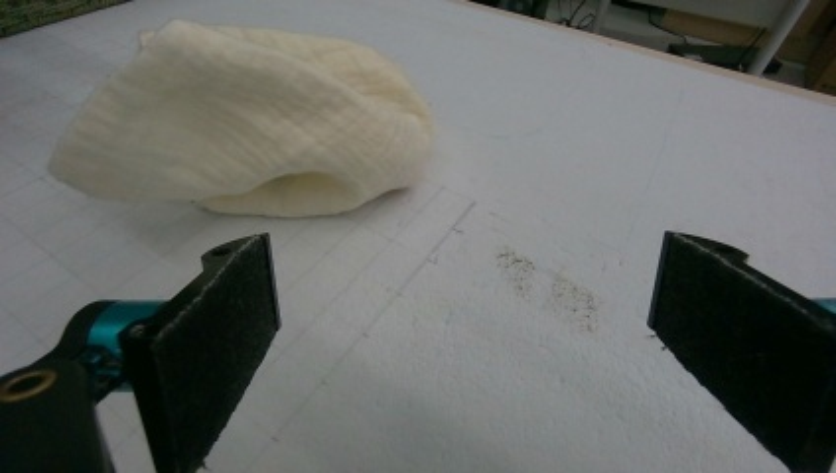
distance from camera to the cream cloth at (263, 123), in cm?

About 17.0 centimetres

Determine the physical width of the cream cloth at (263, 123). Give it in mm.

About 82 millimetres

